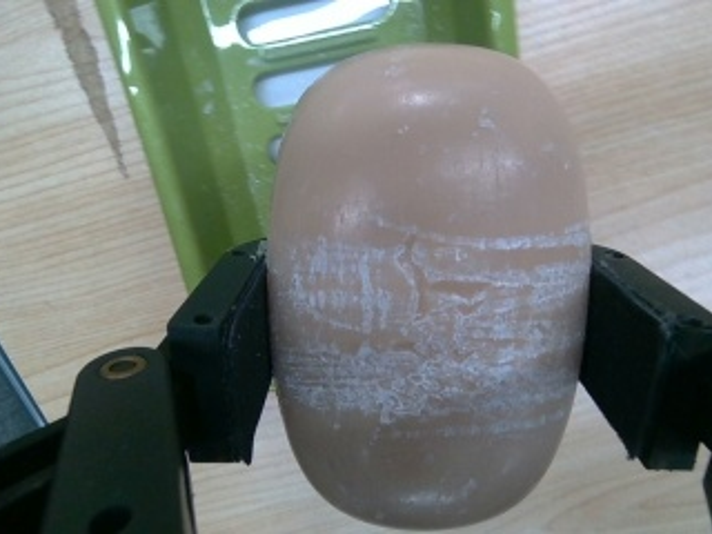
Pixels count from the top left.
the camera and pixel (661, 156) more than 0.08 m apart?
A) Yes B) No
A

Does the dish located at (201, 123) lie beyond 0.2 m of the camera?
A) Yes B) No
B

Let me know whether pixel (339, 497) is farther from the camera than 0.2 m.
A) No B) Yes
A

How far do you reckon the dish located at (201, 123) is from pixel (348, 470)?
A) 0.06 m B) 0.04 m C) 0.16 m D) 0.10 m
D

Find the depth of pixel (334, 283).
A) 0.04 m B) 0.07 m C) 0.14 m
B

